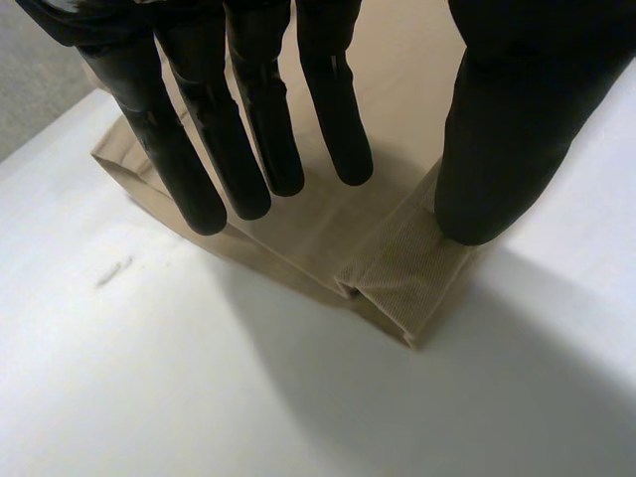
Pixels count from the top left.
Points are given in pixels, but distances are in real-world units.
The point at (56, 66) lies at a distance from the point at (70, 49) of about 35 mm.
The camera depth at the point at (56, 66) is 623 mm.
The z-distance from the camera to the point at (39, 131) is 648 mm.
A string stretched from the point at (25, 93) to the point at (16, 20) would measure 103 mm.
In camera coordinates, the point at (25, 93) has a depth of 618 mm.
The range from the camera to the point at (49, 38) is 603 mm.
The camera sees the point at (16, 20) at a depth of 577 mm.
